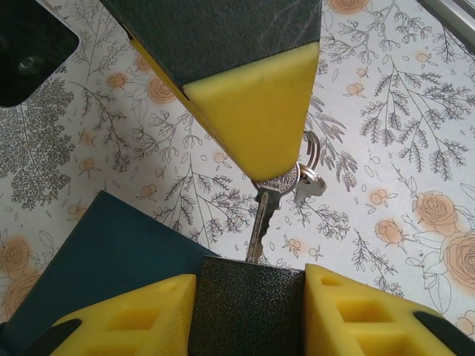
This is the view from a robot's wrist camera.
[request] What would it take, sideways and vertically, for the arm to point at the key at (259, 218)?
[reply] Roughly 0.5 centimetres to the right and 1.4 centimetres up.
